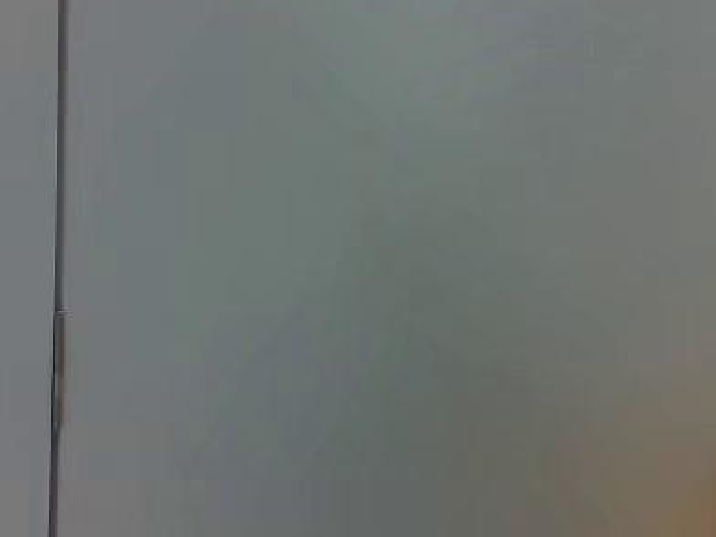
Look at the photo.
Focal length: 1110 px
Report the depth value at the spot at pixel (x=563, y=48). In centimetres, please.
55.1 cm
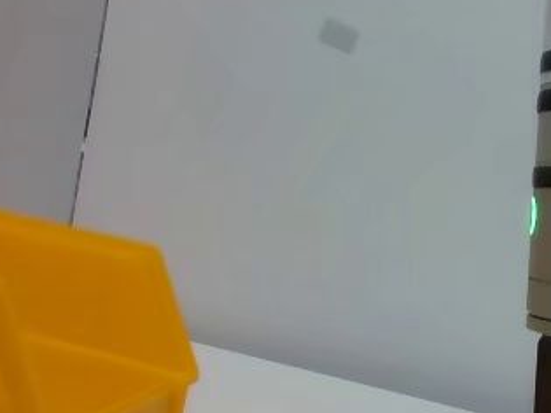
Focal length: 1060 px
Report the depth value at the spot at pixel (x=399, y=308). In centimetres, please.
85.7 cm
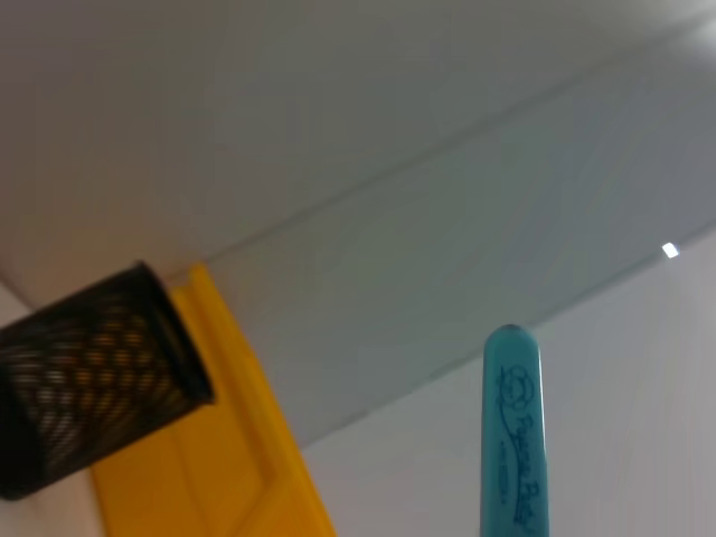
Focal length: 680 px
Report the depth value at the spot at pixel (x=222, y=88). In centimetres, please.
42.9 cm
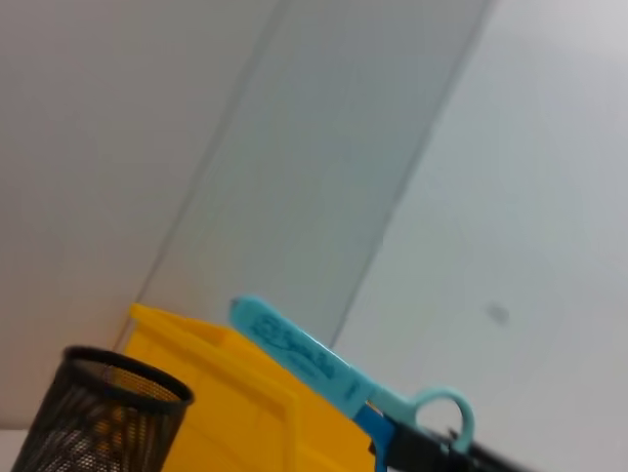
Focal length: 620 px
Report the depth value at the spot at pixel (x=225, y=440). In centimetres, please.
46.0 cm
